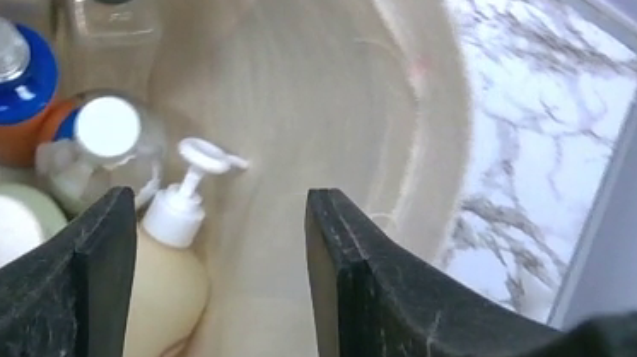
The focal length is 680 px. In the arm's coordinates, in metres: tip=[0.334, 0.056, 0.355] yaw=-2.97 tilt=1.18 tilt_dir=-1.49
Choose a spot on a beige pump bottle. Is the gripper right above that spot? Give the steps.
Beige pump bottle: pixel (171, 275)
Going straight down, the gripper lands at: (123, 281)
Error right in the image ≈ 0.019 m
Error up in the image ≈ -0.002 m
Image right, in the arm's axes = (cos(yaw), sin(yaw)) = (cos(-2.97), sin(-2.97)) = (-0.985, -0.171)
Image up, in the arm's axes = (-sin(yaw), cos(yaw)) = (0.171, -0.985)
Move = error right × image right + error up × image up = 0.019 × (-0.985, -0.171) + (-0.002) × (0.171, -0.985) = (-0.019, -0.001) m
Target = tip + move = (0.334, 0.056) + (-0.019, -0.001) = (0.315, 0.055) m
Distance to move = √((-0.019)² + (-0.001)²) = 0.019 m
Lined up (within 0.02 m)? 0.019 < 0.02, so yes
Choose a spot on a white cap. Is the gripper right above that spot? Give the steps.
White cap: pixel (175, 216)
Going straight down, the gripper lands at: (123, 281)
Error right in the image ≈ 0.019 m
Error up in the image ≈ 0.029 m
Image right, in the arm's axes = (cos(yaw), sin(yaw)) = (cos(-2.97), sin(-2.97)) = (-0.985, -0.171)
Image up, in the arm's axes = (-sin(yaw), cos(yaw)) = (0.171, -0.985)
Move = error right × image right + error up × image up = 0.019 × (-0.985, -0.171) + 0.029 × (0.171, -0.985) = (-0.014, -0.032) m
Target = tip + move = (0.334, 0.056) + (-0.014, -0.032) = (0.320, 0.024) m
Distance to move = √((-0.014)² + (-0.032)²) = 0.035 m
Lined up (within 0.02 m)? 0.035 ≥ 0.02, so no
